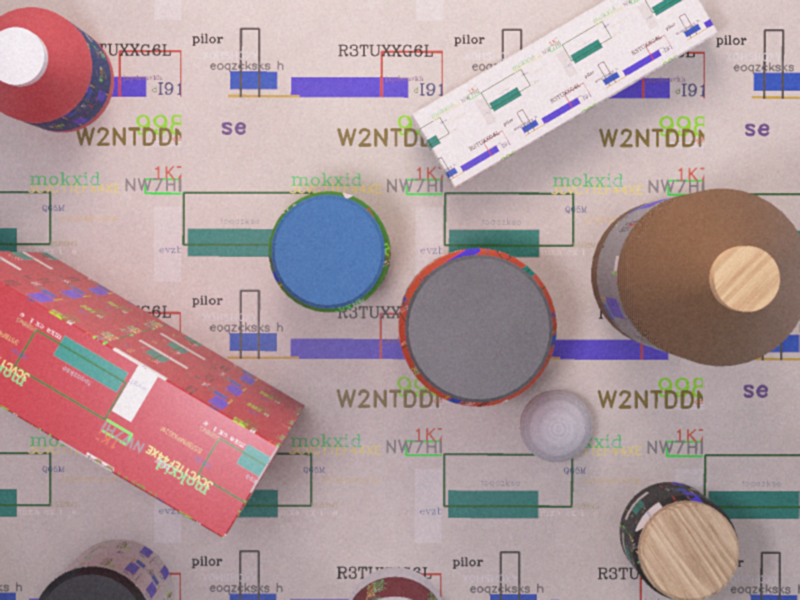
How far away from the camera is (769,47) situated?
4.263 feet

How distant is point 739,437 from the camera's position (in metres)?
1.304

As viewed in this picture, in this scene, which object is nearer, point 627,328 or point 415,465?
point 627,328

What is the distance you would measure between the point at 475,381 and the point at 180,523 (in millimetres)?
228

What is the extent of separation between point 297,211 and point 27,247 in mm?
218

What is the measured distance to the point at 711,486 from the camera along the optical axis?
4.279 feet

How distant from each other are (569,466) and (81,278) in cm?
31.2

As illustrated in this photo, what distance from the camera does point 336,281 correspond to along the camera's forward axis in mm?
1165

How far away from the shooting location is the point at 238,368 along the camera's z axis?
4.222ft

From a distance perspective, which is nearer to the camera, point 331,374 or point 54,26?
point 54,26

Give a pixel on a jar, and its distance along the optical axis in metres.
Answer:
(477,327), 1.186 metres

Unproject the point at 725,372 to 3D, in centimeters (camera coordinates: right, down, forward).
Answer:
(19.6, 4.4, 130.3)

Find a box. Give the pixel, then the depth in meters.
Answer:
(135,391), 1.020 meters

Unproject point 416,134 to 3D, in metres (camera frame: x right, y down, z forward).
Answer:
(0.010, -0.099, 1.300)

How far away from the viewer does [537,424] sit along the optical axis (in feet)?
4.149

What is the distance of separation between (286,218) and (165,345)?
0.095 metres

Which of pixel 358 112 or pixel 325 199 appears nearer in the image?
pixel 325 199

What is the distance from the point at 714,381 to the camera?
1.303 metres

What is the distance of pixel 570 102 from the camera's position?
4.143 ft
